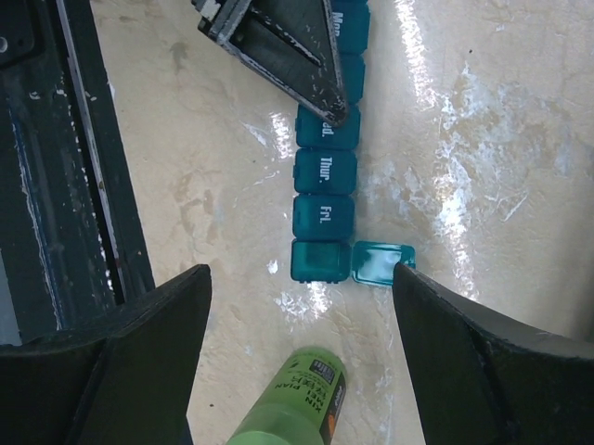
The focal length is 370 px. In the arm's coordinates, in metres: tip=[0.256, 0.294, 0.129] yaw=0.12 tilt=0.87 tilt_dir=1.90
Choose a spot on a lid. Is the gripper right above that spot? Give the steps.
Lid: pixel (376, 260)
Spot straight below the gripper: (333, 253)
Gap right in the image ≈ 0.027 m
Gap up in the image ≈ -0.004 m
Image right, in the arm's axes = (cos(yaw), sin(yaw)) = (cos(0.12), sin(0.12)) = (0.993, 0.120)
Image up, in the arm's axes = (-sin(yaw), cos(yaw)) = (-0.120, 0.993)
Move = gap right · image right + gap up · image up = 0.027 · (0.993, 0.120) + (-0.004) · (-0.120, 0.993) = (0.027, -0.001) m
New position = tip + move = (0.256, 0.294) + (0.027, -0.001) = (0.283, 0.293) m
Distance to move = √(0.027² + (-0.001)²) = 0.027 m
Lined up (within 0.02 m)? 0.027 ≥ 0.02, so no
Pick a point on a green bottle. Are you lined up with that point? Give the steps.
Green bottle: pixel (295, 412)
Spot straight below the gripper: (333, 253)
Gap right in the image ≈ -0.012 m
Gap up in the image ≈ -0.079 m
Image right, in the arm's axes = (cos(yaw), sin(yaw)) = (cos(0.12), sin(0.12)) = (0.993, 0.120)
Image up, in the arm's axes = (-sin(yaw), cos(yaw)) = (-0.120, 0.993)
Move = gap right · image right + gap up · image up = -0.012 · (0.993, 0.120) + (-0.079) · (-0.120, 0.993) = (-0.002, -0.080) m
New position = tip + move = (0.256, 0.294) + (-0.002, -0.080) = (0.254, 0.214) m
Distance to move = √((-0.002)² + (-0.080)²) = 0.080 m
Lined up (within 0.02 m)? 0.080 ≥ 0.02, so no
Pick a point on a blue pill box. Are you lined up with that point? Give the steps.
Blue pill box: pixel (316, 133)
Spot straight below the gripper: (333, 253)
Gap right in the image ≈ -0.010 m
Gap up in the image ≈ 0.074 m
Image right, in the arm's axes = (cos(yaw), sin(yaw)) = (cos(0.12), sin(0.12)) = (0.993, 0.120)
Image up, in the arm's axes = (-sin(yaw), cos(yaw)) = (-0.120, 0.993)
Move = gap right · image right + gap up · image up = -0.010 · (0.993, 0.120) + 0.074 · (-0.120, 0.993) = (-0.019, 0.072) m
New position = tip + move = (0.256, 0.294) + (-0.019, 0.072) = (0.237, 0.366) m
Distance to move = √((-0.019)² + 0.072²) = 0.074 m
Lined up (within 0.02 m)? 0.074 ≥ 0.02, so no
